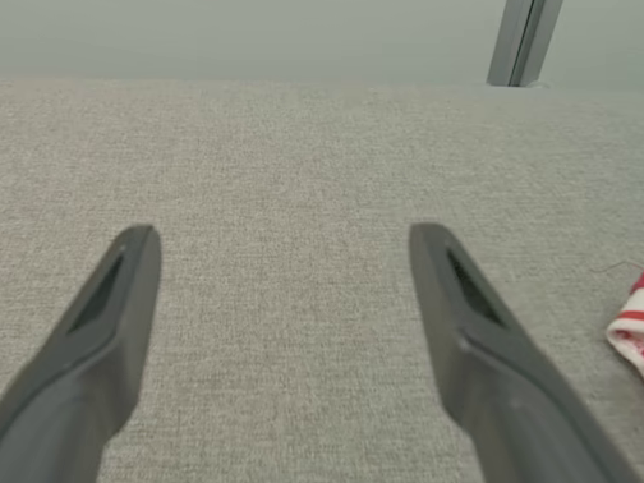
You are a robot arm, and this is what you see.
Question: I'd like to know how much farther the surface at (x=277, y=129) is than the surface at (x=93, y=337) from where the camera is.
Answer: 26.9 centimetres

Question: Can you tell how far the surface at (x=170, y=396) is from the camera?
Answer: 20.6 centimetres

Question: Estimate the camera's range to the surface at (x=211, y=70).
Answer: 67.4 centimetres

